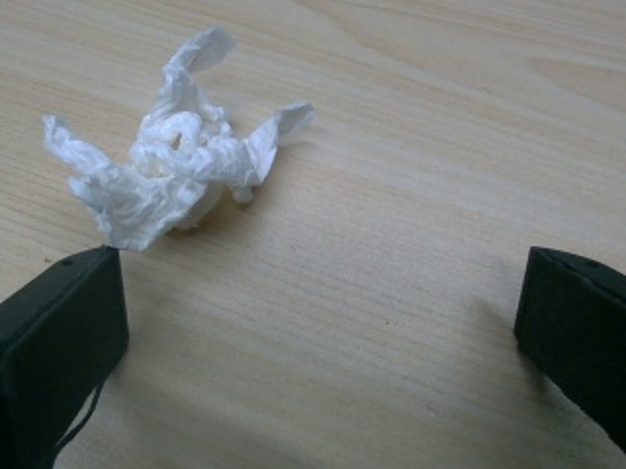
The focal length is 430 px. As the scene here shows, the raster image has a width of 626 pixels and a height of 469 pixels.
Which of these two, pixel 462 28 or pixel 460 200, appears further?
pixel 462 28

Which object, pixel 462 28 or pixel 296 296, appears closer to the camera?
pixel 296 296

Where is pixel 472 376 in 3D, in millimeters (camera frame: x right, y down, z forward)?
(36, 32, 98)

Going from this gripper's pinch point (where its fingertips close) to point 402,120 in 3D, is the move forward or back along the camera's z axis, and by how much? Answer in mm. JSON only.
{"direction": "forward", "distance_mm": 19}

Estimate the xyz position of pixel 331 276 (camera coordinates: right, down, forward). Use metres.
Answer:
(0.004, 0.010, 0.107)

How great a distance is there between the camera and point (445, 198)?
0.394ft

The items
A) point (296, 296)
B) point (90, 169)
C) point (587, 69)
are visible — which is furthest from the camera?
point (587, 69)

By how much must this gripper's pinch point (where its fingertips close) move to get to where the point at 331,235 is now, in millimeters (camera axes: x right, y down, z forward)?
(4, -6, 0)

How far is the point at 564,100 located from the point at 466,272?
0.07 meters

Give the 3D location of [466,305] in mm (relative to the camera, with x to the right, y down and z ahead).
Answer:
(37, 17, 106)

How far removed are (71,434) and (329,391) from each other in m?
0.06

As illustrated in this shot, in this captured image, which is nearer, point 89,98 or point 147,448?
point 147,448

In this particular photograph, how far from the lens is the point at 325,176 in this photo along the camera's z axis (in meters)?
0.12

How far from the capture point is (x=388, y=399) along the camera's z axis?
0.10m

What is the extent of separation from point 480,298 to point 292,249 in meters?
0.05

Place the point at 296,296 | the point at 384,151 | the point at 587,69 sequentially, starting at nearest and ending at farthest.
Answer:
the point at 296,296, the point at 384,151, the point at 587,69

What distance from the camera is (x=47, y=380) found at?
0.192 ft

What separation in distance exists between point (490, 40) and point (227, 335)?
133 mm

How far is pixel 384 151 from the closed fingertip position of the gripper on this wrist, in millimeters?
39

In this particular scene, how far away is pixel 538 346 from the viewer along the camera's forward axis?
8.4 cm

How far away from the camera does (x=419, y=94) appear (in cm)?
13.8

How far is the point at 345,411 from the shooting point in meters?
0.09

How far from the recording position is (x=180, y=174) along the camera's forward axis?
8.3cm

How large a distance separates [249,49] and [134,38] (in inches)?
1.61

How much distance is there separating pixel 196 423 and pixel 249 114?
0.09 meters

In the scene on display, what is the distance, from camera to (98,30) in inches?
5.67

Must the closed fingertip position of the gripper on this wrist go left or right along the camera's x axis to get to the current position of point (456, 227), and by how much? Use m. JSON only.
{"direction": "right", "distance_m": 0.037}
